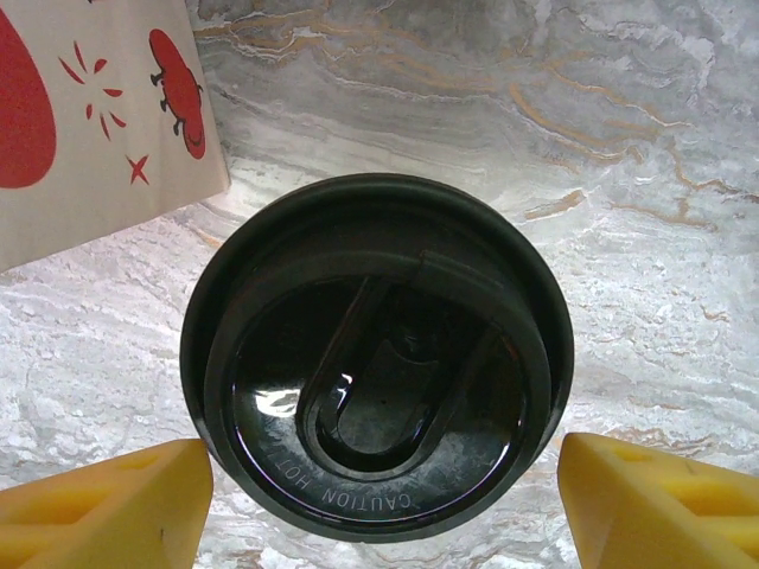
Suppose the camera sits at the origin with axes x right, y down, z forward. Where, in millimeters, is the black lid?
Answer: [-1, 13, 82]
